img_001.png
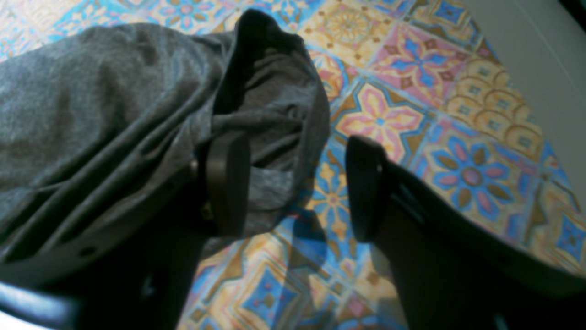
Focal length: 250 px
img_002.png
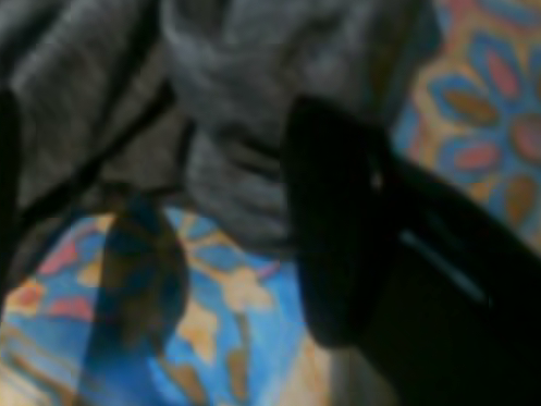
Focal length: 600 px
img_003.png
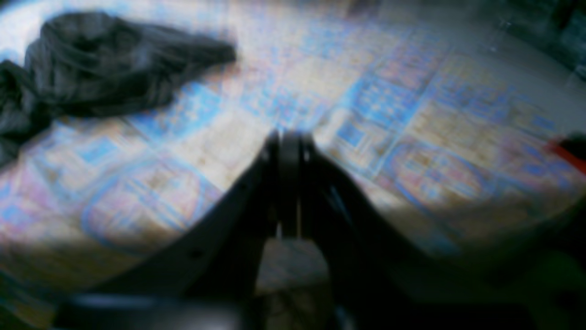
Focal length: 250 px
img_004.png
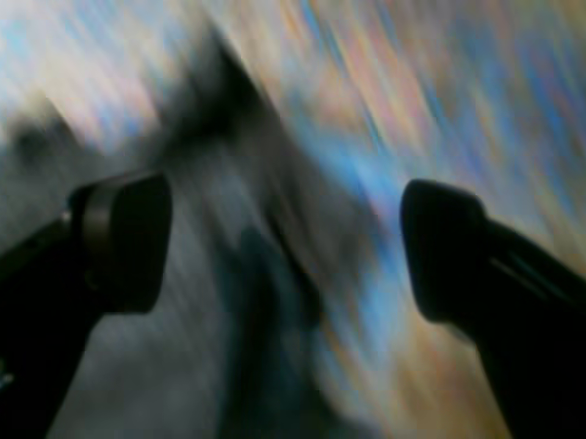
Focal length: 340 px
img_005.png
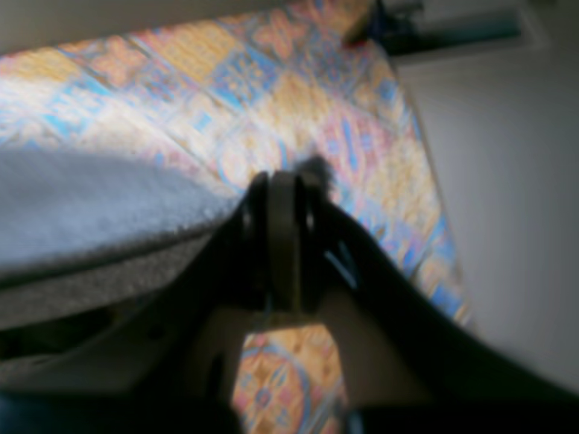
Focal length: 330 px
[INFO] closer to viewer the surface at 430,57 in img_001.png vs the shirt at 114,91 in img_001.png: The shirt at 114,91 in img_001.png.
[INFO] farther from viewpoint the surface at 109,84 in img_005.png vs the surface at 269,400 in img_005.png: The surface at 109,84 in img_005.png.
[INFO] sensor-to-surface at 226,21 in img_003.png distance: 52.1 centimeters.
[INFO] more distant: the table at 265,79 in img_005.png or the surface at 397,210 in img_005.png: The table at 265,79 in img_005.png.
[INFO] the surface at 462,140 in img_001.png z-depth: 23.0 centimeters.
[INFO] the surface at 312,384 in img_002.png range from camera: 18.4 centimeters.
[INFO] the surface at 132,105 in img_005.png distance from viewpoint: 45.0 centimeters.
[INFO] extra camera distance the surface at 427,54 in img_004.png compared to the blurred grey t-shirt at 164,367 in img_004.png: 2.8 centimeters.
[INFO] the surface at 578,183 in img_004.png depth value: 14.8 centimeters.
